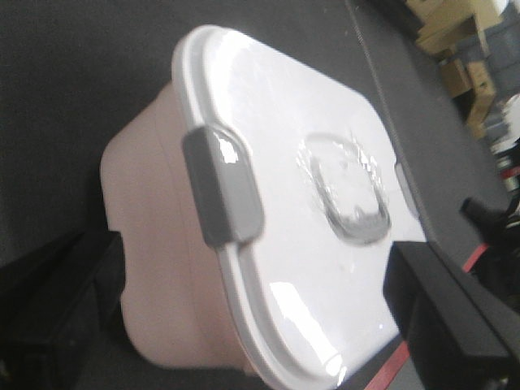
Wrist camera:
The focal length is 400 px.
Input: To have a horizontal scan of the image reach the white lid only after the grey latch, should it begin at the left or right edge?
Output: Left
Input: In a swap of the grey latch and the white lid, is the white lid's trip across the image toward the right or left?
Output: Left
